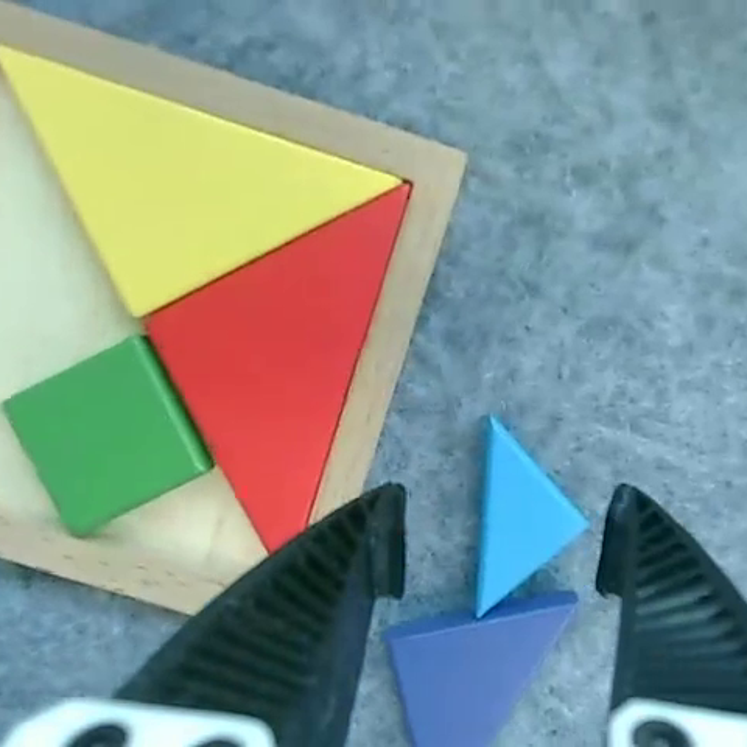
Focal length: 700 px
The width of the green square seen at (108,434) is 37 millimetres.
